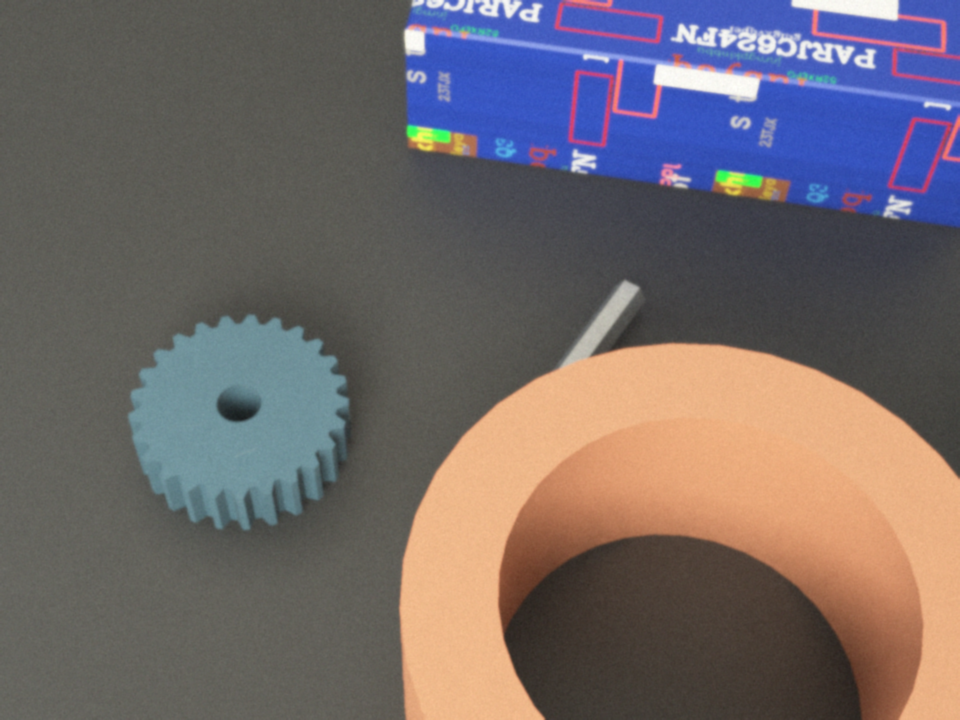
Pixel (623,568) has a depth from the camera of 33.1 centimetres.
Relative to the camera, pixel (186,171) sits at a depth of 39.2 centimetres.
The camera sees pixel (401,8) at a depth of 42.6 centimetres.
